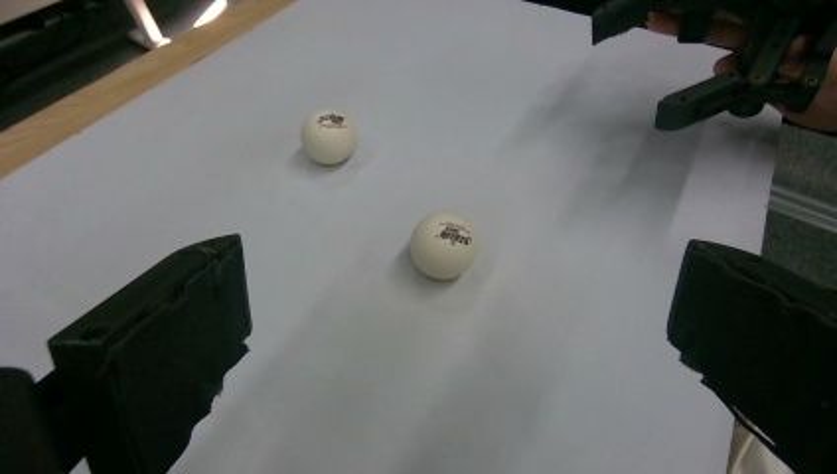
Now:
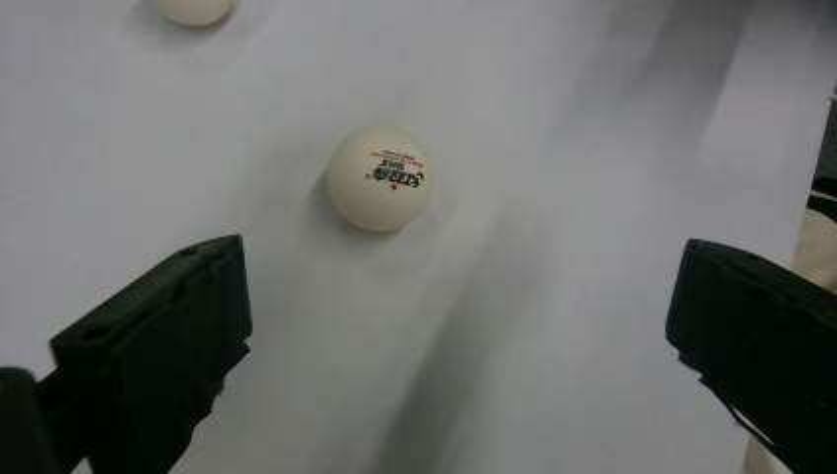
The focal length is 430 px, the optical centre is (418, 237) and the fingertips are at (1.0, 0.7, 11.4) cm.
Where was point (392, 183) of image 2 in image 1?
[452, 241]
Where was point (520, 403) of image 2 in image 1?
[544, 403]
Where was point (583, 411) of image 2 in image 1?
[596, 414]
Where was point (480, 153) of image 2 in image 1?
[510, 237]
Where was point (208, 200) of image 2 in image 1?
[329, 265]
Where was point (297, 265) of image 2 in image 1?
[385, 304]
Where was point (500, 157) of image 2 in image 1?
[524, 240]
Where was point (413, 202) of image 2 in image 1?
[465, 255]
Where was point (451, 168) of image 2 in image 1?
[490, 244]
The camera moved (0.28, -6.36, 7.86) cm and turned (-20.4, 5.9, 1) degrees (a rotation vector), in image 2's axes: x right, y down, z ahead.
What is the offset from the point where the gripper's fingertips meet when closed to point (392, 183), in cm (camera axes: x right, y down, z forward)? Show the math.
In image 1: (452, 241)
Lens distortion: small
Corrected for the turn = (452, 241) rotated by (20.4, -5.9, -1) degrees = (407, 81)
Parallax in y = 81 − 183 = -102 px
Pixels from centre = 81 − 237 = -156 px
Depth = (focal length × move down − pixels from centre × move ahead) / parallax = (430 × (-6.36) − (-156) × 7.86) / (-102) = (-2734.8 − (-1226.16)) / (-102) = -1508.64 / (-102) = 14.8 cm
Right of the camera = (x − centre x) × depth / focal length = (392 − 418) × 14.8 / 430 = -0.9 cm
Down from the camera = (y − centre y) × depth / focal length = (183 − 237) × 14.8 / 430 = -1.9 cm
Offset = (right, down, depth) − fingertips = (-0.9, -1.9, 14.8) − (1.0, 0.7, 11.4) = (-1.9, -2.6, 3.4) cm
Between the fingers? no
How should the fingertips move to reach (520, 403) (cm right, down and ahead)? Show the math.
In image 1: (544, 403)
Lens distortion: small
Corrected for the turn = (544, 403) rotated by (20.4, -5.9, -1) degrees = (492, 239)
Parallax in y = 239 − 403 = -164 px
Pixels from centre = 239 − 237 = 2 px
Depth = (focal length × move down − pixels from centre × move ahead) / parallax = (430 × (-6.36) − 2 × 7.86) / (-164) = (-2734.8 − 15.72) / (-164) = -2750.52 / (-164) = 16.8 cm
Right of the camera = (x − centre x) × depth / focal length = (520 − 418) × 16.8 / 430 = 4.0 cm
Down from the camera = (y − centre y) × depth / focal length = (403 − 237) × 16.8 / 430 = 6.5 cm
Offset = (right, down, depth) − fingertips = (4.0, 6.5, 16.8) − (1.0, 0.7, 11.4) = (3.0, 5.8, 5.4) cm
Between the fingers? no
